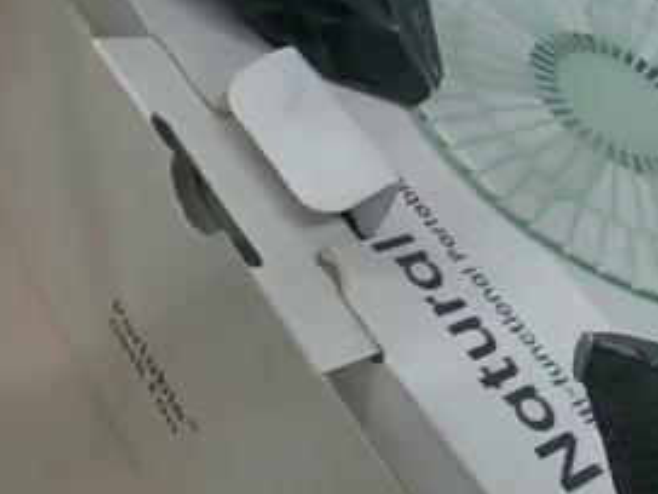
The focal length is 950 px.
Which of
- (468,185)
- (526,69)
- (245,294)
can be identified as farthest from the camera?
(526,69)

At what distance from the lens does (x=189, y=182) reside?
0.525 feet

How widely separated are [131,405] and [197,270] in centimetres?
5.0

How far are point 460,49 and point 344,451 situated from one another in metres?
0.096

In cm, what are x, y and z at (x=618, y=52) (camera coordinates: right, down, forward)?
(6.4, -4.4, 23.2)

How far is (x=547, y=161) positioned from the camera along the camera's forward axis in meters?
0.195

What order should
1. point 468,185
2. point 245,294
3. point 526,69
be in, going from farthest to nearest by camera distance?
point 526,69 > point 468,185 > point 245,294

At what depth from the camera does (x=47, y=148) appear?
0.655 ft

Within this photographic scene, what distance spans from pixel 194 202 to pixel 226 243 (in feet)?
0.033

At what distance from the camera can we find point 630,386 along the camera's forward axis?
0.323 ft

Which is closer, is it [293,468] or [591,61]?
[293,468]

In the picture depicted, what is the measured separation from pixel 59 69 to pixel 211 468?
0.084 metres

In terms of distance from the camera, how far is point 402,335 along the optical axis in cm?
15.0

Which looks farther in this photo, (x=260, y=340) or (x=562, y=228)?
(x=562, y=228)

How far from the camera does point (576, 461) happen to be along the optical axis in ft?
0.483

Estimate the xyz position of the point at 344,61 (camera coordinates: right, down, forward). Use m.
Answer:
(0.002, -0.034, 0.180)

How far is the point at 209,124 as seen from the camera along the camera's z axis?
0.163 meters

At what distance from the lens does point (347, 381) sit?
0.149 m

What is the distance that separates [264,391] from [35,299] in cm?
8.8

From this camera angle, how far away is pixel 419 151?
181 mm

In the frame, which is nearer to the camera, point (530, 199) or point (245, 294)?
point (245, 294)

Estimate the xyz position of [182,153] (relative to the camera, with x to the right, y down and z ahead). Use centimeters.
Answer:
(-2.5, -1.6, 16.0)
